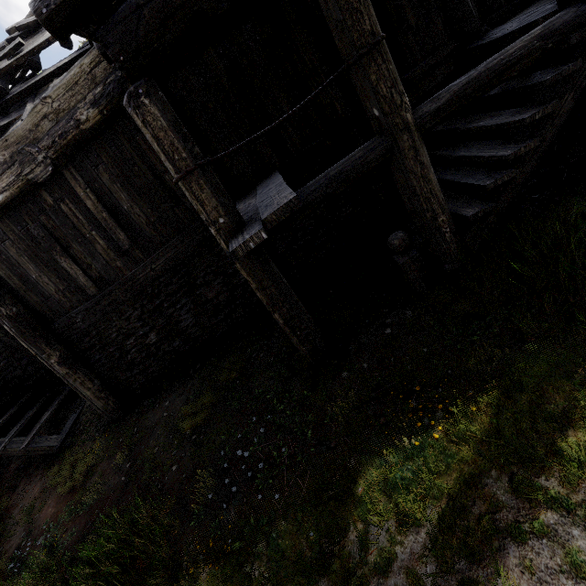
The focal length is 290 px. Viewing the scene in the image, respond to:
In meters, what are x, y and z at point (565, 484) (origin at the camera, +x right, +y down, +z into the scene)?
(1.82, 1.29, 1.96)

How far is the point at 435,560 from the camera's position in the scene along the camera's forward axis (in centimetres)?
197

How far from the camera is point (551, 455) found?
2.13 m

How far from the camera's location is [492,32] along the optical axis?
4.47 m

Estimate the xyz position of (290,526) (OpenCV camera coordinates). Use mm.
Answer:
(-23, 2317, 2902)

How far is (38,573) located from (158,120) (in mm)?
6552

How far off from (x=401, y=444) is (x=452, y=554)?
0.93m

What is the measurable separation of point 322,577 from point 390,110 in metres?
4.44

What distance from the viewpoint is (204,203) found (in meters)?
3.42

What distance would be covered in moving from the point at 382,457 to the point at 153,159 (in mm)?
5707

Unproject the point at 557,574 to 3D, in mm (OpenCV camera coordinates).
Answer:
(1535, 1637, 1703)

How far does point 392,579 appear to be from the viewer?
2.12 metres

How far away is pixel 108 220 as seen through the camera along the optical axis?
5426 mm

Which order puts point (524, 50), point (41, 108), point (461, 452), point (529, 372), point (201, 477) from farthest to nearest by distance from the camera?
point (41, 108) → point (201, 477) → point (524, 50) → point (529, 372) → point (461, 452)

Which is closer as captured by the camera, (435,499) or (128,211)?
(435,499)

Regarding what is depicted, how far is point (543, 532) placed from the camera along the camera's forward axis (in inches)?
72.8

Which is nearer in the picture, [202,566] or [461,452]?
[461,452]

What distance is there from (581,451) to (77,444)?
9.50m

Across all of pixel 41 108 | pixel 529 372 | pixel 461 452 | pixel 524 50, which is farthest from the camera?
pixel 41 108

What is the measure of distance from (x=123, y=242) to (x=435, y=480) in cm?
596

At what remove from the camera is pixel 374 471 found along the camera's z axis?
2.76 m

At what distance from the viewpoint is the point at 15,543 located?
229 inches

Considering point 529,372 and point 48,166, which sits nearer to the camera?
point 529,372
